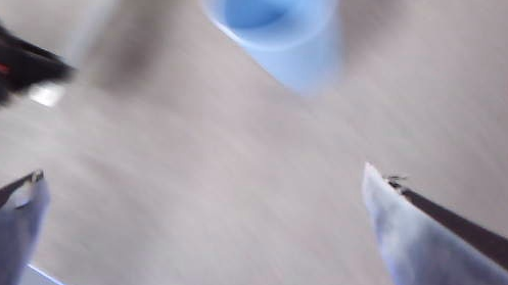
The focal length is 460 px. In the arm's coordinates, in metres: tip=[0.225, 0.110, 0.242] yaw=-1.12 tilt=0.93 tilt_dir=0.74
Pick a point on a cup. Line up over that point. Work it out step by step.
Cup: at (274, 4)
Spot straight below the gripper: (326, 281)
Offset right in the picture ≈ -0.011 m
Offset up in the picture ≈ 0.209 m
Picture right, in the arm's axes = (cos(yaw), sin(yaw)) = (cos(-1.12), sin(-1.12)) = (0.436, -0.900)
Picture up, in the arm's axes = (-sin(yaw), cos(yaw)) = (0.900, 0.436)
Move = offset right * picture right + offset up * picture up = -0.011 * (0.436, -0.900) + 0.209 * (0.900, 0.436) = (0.183, 0.101) m
New position = tip + move = (0.225, 0.110) + (0.183, 0.101) = (0.408, 0.211) m
Length of the move = sqrt(0.183^2 + 0.101^2) = 0.209 m
Lined up before the move (within 0.02 m)? 0.209 >= 0.02, so no
